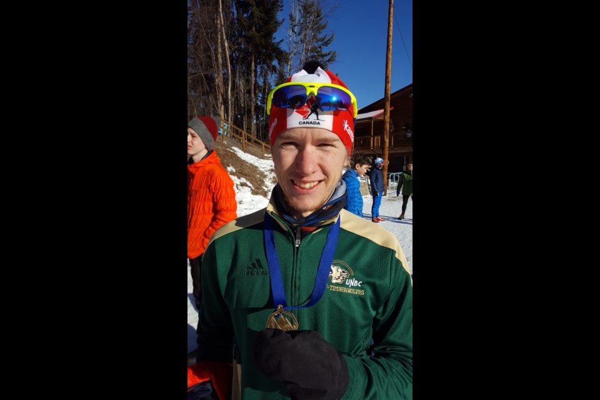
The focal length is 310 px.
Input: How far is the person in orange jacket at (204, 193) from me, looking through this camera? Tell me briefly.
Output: It's roughly 211 centimetres from the lens.
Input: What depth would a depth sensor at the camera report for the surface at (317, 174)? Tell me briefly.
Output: The surface at (317, 174) sits about 103 centimetres away.
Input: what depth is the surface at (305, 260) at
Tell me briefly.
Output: 104 centimetres or so.
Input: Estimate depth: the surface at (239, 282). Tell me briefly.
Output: Somewhere near 105 centimetres.
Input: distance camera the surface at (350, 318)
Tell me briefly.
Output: The depth is 100 centimetres.
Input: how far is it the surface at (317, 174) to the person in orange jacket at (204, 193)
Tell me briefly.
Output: My estimate is 129 centimetres.
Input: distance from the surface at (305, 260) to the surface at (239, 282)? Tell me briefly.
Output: roughly 23 centimetres
